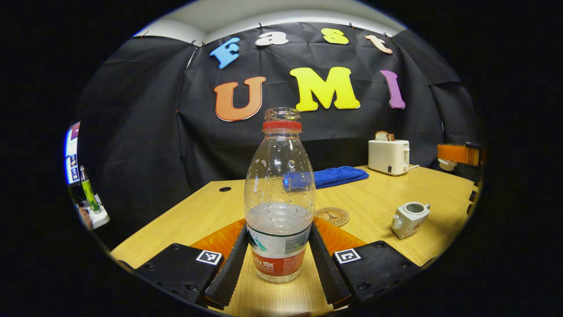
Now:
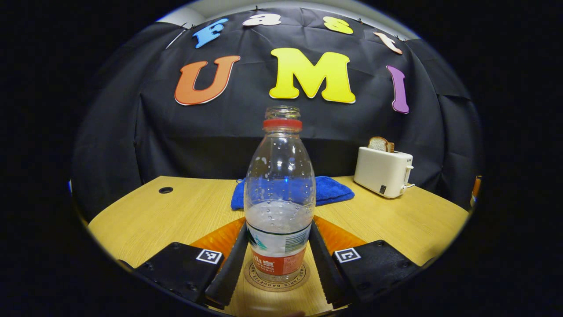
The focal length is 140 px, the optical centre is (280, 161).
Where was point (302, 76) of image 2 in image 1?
[318, 91]
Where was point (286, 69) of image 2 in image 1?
[305, 87]
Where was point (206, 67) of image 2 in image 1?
[238, 87]
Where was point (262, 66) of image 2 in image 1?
[285, 85]
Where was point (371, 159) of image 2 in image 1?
[377, 148]
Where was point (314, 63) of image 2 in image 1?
[324, 79]
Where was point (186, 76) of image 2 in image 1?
[222, 96]
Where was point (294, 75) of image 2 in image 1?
[311, 91]
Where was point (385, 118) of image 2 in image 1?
[386, 115]
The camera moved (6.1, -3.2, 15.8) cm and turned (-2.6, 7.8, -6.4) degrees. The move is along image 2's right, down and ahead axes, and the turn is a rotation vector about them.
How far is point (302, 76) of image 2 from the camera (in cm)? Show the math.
Same point in image 1: (318, 91)
Lens distortion: too large to triangulate
Depth ≈ 42.5 cm
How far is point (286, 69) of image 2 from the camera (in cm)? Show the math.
Same point in image 1: (305, 87)
Lens distortion: too large to triangulate
Depth ≈ 41.7 cm
